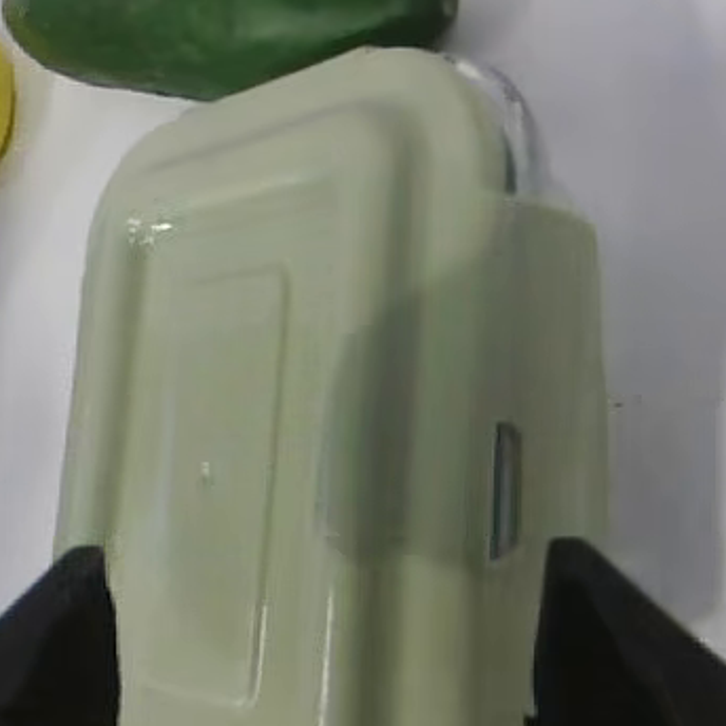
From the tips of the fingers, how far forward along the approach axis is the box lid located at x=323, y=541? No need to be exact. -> 0.03 meters forward.
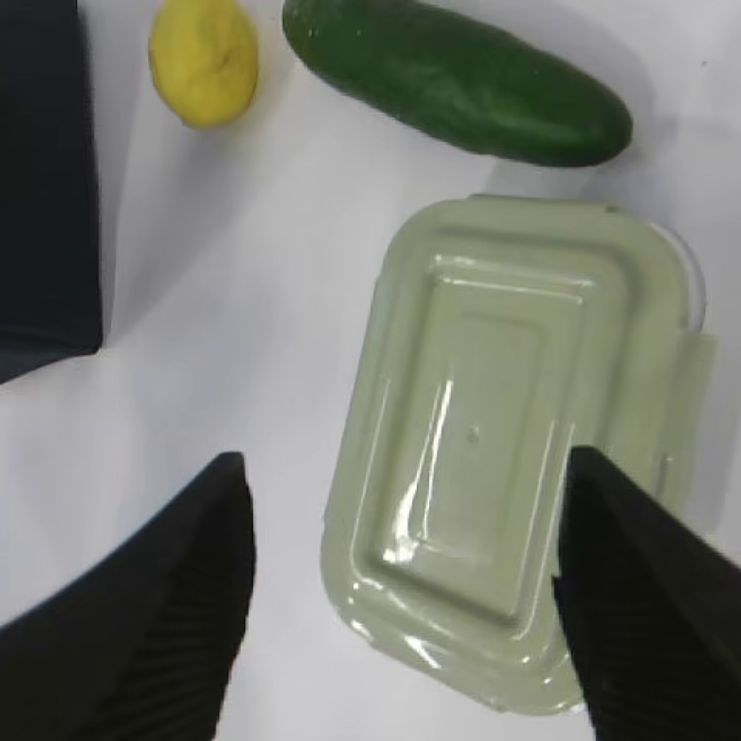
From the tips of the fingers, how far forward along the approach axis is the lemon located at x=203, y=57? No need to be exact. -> 0.27 meters forward.
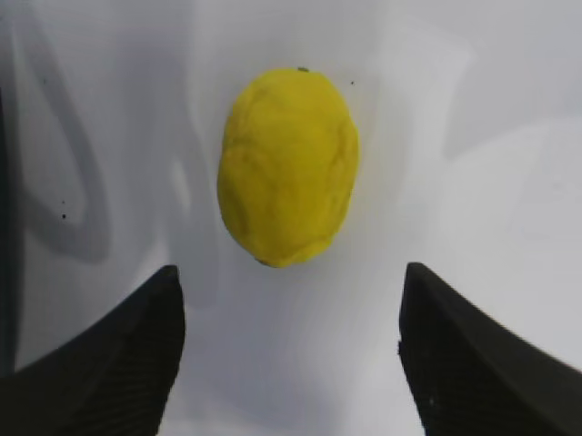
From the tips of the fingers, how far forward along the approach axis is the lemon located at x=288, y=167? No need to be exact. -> 0.03 meters forward.
